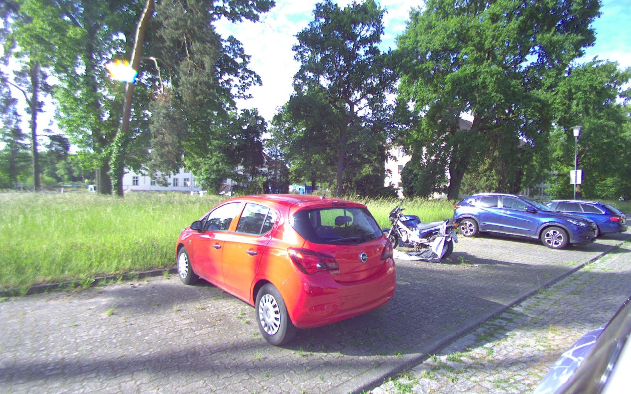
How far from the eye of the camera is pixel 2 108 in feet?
112

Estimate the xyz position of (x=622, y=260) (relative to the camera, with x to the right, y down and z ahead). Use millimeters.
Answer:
(7862, 1637, 8231)

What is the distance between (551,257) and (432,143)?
1303 inches

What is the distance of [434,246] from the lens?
7.30m

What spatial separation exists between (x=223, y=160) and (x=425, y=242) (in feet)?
156

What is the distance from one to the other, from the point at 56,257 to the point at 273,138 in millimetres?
46741

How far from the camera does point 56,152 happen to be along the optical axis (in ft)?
110

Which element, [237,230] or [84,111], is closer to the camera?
[237,230]

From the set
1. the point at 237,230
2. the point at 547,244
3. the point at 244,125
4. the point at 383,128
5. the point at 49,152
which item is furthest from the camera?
the point at 244,125

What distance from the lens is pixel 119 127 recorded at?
70.6ft

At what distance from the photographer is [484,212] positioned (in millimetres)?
11490

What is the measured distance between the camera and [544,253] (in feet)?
28.7

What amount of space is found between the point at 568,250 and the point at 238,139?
4571 centimetres

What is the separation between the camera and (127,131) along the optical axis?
21771 mm

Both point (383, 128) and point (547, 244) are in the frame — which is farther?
point (383, 128)

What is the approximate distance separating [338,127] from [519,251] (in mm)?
18809

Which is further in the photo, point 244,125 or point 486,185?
point 244,125

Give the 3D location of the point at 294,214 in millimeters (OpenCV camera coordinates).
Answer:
(-173, 211, 3439)

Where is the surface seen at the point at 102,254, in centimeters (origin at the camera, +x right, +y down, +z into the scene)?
(-370, 105, 578)

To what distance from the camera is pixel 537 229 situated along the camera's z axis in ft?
33.8

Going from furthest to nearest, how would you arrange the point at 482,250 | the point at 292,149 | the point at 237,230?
the point at 292,149, the point at 482,250, the point at 237,230

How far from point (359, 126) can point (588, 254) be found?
19.4 m

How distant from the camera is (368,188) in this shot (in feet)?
118
